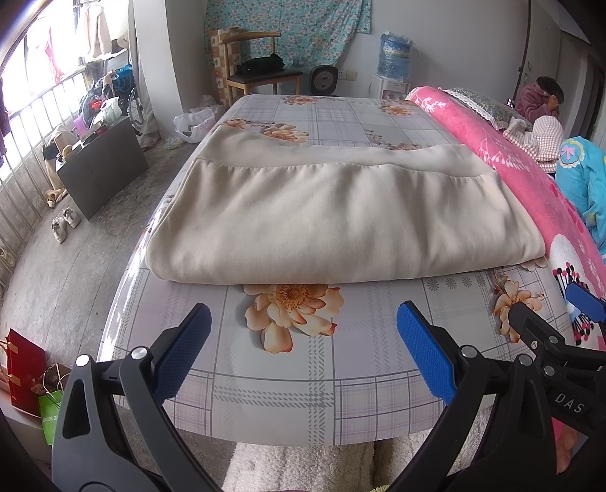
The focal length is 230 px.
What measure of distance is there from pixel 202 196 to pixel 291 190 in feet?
0.36

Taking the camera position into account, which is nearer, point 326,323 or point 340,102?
point 326,323

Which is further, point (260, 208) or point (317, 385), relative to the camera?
point (260, 208)

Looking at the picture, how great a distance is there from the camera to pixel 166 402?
14.1cm

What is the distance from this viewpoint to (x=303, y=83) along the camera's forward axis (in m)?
1.51

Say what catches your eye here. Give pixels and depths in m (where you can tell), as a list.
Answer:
- large beige garment [333, 220]: 0.213 m
- dark box [102, 167]
- floral plaid cloth [288, 401]: 0.152 m
- chair [261, 72]: 1.159 m

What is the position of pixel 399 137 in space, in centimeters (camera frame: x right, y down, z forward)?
(20.4, -22.4, 43.7)

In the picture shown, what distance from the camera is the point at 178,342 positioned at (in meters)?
0.07

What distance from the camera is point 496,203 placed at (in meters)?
0.25

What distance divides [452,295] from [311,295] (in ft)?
0.50

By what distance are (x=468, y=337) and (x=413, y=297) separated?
3.08 inches

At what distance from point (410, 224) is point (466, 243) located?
7.1cm

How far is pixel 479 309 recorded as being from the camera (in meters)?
0.20

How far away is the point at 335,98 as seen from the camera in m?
0.61

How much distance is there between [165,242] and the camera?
0.718 feet

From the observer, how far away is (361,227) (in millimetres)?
206

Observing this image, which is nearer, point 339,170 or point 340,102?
point 339,170

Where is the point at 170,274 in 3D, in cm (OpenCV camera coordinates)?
(-13.4, 3.3, 20.3)
